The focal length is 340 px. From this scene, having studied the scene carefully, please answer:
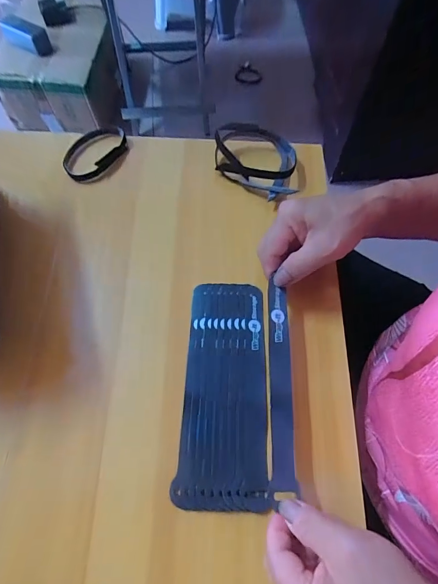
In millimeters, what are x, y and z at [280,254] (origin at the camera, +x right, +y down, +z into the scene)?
(56, -33, 310)

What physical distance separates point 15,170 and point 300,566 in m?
0.456

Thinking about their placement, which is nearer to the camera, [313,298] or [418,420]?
[418,420]

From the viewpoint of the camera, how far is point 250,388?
0.312m

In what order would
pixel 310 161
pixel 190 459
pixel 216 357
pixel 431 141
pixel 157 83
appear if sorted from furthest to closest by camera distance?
pixel 157 83, pixel 431 141, pixel 310 161, pixel 216 357, pixel 190 459

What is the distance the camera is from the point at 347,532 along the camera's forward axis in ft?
0.660

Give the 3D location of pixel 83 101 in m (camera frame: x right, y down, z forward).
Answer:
(-0.391, -0.548, 1.049)

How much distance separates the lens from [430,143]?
979 mm

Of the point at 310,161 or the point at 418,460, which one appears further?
the point at 310,161

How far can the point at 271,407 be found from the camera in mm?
306

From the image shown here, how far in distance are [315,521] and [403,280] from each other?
35.8 centimetres

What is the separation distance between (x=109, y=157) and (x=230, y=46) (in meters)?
1.316

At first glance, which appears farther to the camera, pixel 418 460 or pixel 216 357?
pixel 216 357

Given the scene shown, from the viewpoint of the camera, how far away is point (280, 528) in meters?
0.224

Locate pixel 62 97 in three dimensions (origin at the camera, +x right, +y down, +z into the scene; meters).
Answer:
(-0.448, -0.556, 1.048)

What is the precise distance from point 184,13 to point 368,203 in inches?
59.34

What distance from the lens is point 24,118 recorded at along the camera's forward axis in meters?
1.104

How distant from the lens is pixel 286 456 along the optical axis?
0.283 m

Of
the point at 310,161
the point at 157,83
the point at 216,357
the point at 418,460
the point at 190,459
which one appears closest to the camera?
the point at 418,460

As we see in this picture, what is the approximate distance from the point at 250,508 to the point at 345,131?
931 mm

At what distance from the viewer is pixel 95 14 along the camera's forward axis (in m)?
1.143

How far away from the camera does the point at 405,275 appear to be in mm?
463

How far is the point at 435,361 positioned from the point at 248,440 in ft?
0.535
